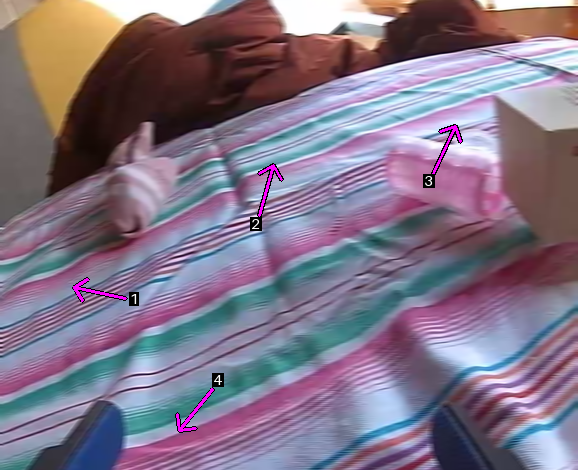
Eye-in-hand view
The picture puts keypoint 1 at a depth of 25.0 centimeters.
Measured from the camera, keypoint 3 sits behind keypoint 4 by 14.2 centimeters.
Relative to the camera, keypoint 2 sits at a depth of 30.2 centimeters.
